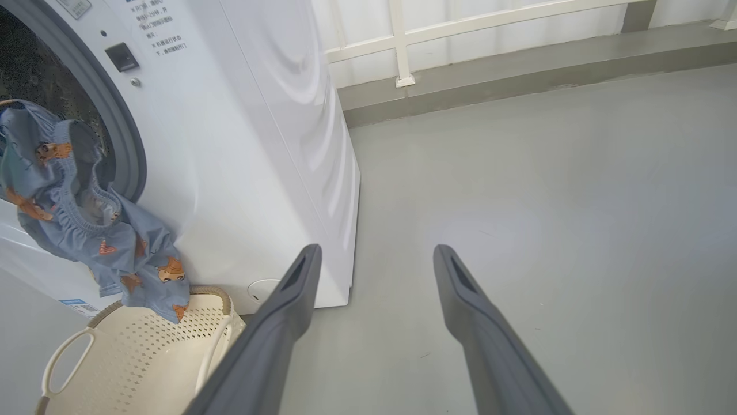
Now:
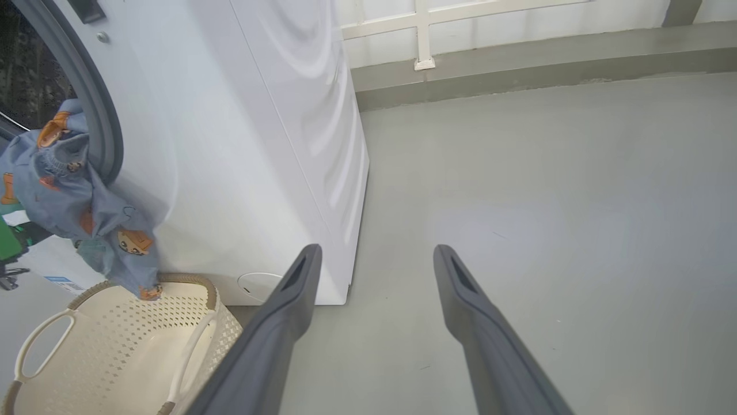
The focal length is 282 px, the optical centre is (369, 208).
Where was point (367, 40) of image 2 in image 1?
[350, 62]
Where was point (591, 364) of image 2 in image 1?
[570, 338]
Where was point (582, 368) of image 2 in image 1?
[562, 341]
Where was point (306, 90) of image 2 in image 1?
[301, 114]
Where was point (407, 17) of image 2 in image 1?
[386, 39]
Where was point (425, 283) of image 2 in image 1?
[419, 280]
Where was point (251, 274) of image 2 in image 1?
[260, 281]
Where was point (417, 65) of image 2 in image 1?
[398, 83]
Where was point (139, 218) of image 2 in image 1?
[158, 236]
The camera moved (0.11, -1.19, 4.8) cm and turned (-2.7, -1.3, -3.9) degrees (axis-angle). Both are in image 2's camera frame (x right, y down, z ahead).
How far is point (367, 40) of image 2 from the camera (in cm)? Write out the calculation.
Match in image 1: (350, 62)
Lens distortion: small
Corrected for the turn = (350, 62) rotated by (2.7, 1.3, 3.9) degrees = (367, 44)
Shift in y = 44 - 40 = 4 px, too small to triangulate
Depth ≈ 93.9 cm
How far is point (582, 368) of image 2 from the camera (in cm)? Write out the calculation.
Match in image 1: (562, 341)
Lens distortion: small
Corrected for the turn = (562, 341) rotated by (2.7, 1.3, 3.9) degrees = (558, 340)
Shift in y = 340 - 368 = -28 px
Pixels from centre = 340 - 208 = 132 px
Depth = (focal length × move down - pixels from centre × move ahead) / shift = (282 × (-1.19) - 132 × 4.8) / (-28) = (-335.58 - 633.6) / (-28) = -969.18 / (-28) = 34.6 cm
